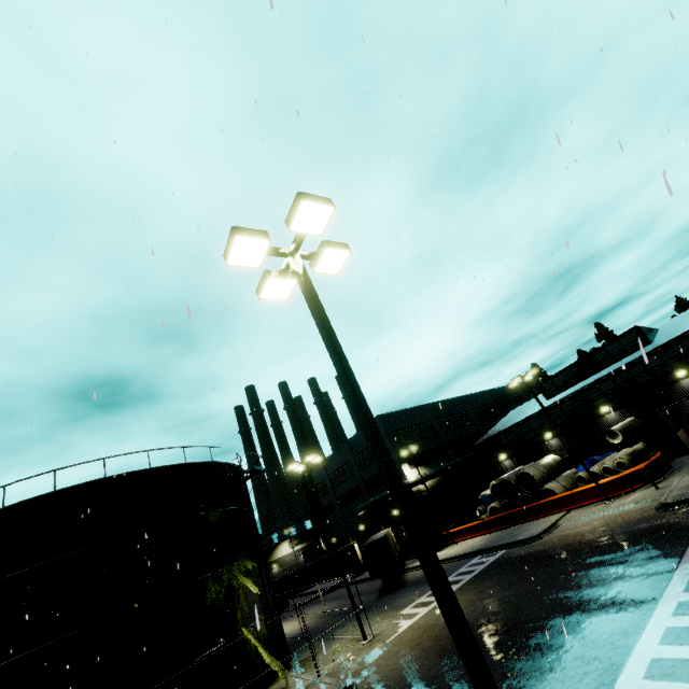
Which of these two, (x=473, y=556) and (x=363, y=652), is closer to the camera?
(x=363, y=652)

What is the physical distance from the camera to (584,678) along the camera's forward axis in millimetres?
8711

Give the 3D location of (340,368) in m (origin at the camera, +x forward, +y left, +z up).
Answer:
(5.38, 0.06, -0.38)

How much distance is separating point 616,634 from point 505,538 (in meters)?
18.1

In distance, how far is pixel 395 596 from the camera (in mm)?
25344

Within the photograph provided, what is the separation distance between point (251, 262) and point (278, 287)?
3.24ft

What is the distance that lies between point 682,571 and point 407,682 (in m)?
10.2

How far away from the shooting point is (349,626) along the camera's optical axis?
75.2 feet

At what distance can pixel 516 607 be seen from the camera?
47.4 ft

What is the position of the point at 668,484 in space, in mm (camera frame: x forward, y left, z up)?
(21250, -19955, -8666)

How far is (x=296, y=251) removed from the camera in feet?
21.4

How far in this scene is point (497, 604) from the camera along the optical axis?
1564cm

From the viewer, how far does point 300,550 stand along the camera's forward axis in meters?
72.6

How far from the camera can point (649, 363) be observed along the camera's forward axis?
28562 millimetres

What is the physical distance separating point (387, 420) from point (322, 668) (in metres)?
26.2

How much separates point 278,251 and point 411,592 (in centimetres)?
2715

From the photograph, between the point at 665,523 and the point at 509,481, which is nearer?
the point at 665,523

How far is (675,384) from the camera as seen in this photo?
27266mm

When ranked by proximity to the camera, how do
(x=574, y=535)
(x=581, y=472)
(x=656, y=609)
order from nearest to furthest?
1. (x=656, y=609)
2. (x=574, y=535)
3. (x=581, y=472)

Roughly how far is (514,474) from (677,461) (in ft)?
38.2

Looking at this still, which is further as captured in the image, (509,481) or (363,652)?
(509,481)

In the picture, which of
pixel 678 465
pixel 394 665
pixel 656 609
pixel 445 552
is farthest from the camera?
pixel 445 552

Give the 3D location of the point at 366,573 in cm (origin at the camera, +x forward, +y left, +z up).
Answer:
(4141, -265, -2750)
